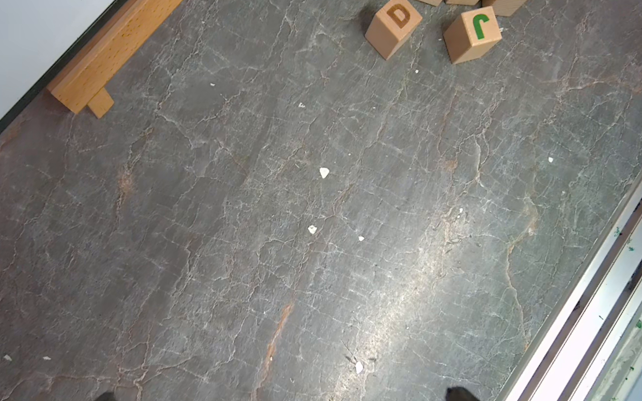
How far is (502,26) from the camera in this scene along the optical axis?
1.142ft

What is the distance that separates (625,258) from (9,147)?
55.2cm

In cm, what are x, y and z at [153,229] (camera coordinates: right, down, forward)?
(-13.9, 2.2, 25.7)

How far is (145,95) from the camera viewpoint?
10.64 inches

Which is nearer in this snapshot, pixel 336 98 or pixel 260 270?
pixel 260 270

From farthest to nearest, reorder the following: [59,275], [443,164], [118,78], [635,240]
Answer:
[635,240] > [443,164] > [118,78] > [59,275]

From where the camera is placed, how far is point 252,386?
256 millimetres

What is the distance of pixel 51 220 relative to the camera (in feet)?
0.793

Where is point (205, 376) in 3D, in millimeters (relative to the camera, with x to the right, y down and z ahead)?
(-94, 134, 250)

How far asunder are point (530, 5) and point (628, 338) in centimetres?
30.7

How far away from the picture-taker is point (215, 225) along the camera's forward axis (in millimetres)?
268

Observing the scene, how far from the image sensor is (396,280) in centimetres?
29.3

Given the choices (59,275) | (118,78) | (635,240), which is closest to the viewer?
(59,275)

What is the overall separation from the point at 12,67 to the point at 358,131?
0.255 meters

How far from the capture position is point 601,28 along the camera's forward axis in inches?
14.54

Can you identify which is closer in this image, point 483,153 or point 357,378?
point 357,378

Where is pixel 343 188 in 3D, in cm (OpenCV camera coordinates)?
(1.8, -0.9, 29.5)

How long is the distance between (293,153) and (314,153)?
1.9 centimetres

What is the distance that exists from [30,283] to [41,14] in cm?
18.4

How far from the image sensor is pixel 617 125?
358mm

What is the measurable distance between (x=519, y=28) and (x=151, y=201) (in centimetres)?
37.7

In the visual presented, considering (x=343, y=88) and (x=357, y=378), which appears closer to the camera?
(x=357, y=378)

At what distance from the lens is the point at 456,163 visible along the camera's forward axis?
0.319m
